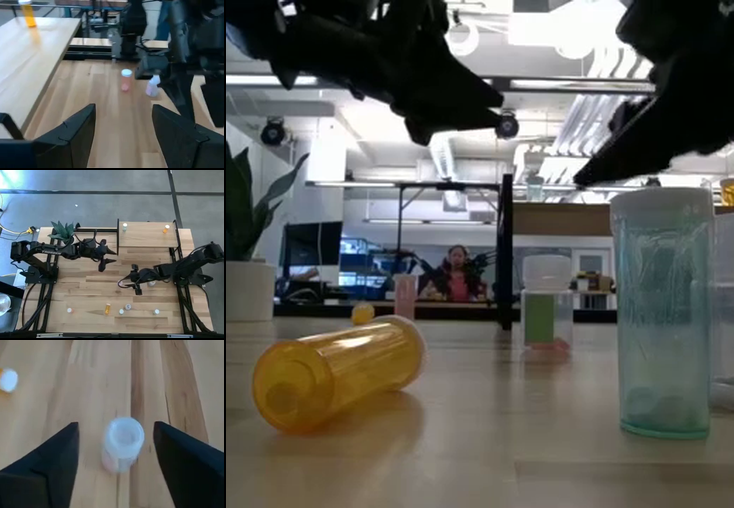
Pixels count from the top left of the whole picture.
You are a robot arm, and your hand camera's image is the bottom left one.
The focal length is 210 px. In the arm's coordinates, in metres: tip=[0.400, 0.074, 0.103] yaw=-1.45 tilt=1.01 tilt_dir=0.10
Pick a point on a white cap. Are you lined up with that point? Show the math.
White cap: pixel (122, 443)
Spot straight below the gripper: (106, 486)
Error right in the picture ~ 0.009 m
Error up in the picture ~ 0.016 m
Picture right, in the arm's axes = (cos(yaw), sin(yaw)) = (cos(-1.45), sin(-1.45)) = (0.121, -0.993)
Picture up, in the arm's axes = (-sin(yaw), cos(yaw)) = (0.993, 0.121)
Move = error right * picture right + error up * picture up = 0.009 * (0.121, -0.993) + 0.016 * (0.993, 0.121) = (0.017, -0.007) m
New position = tip + move = (0.400, 0.074) + (0.017, -0.007) = (0.417, 0.067) m
Distance to move = sqrt(0.017**2 + (-0.007)**2) = 0.018 m
Lined up (within 0.02 m)? 0.018 < 0.02, so yes
